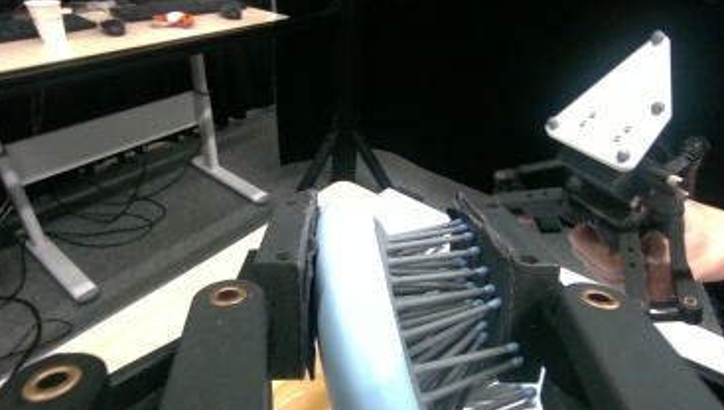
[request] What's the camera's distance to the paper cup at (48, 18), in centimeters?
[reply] 101.2 cm
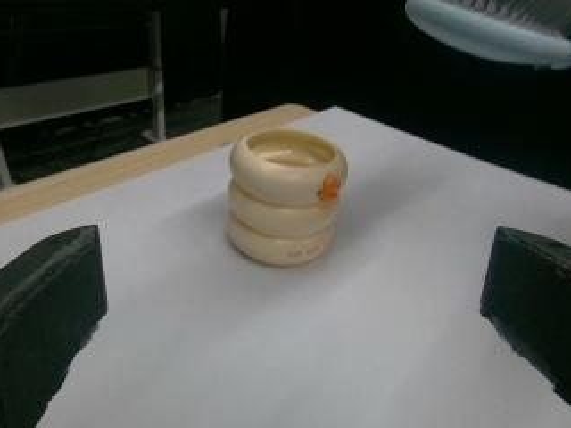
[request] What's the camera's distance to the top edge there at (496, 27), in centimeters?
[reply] 18.2 cm
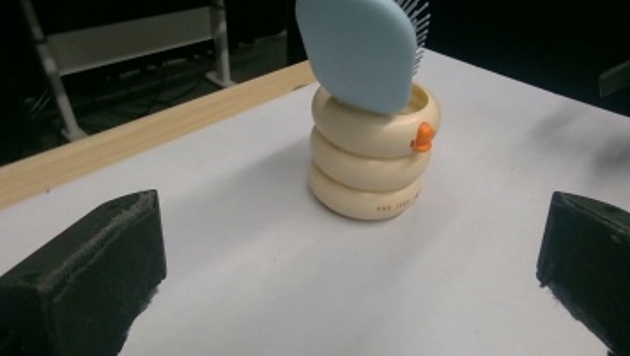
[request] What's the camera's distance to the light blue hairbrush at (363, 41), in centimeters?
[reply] 20.3 cm
